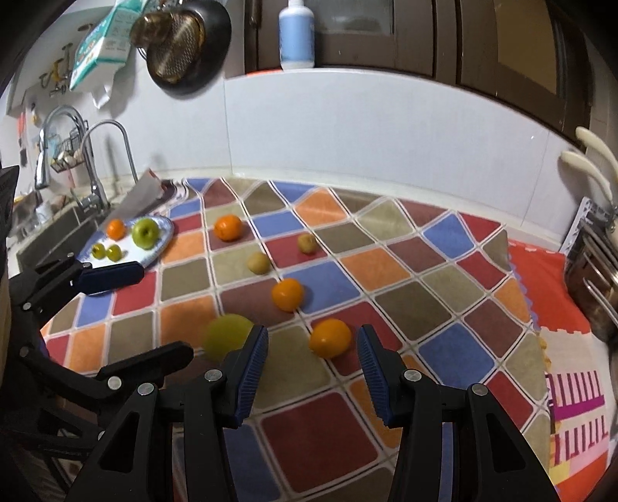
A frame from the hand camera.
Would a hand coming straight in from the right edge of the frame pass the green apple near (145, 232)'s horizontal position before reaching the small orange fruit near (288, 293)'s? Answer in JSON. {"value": "no"}
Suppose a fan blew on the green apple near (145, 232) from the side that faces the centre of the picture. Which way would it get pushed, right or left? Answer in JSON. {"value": "left"}
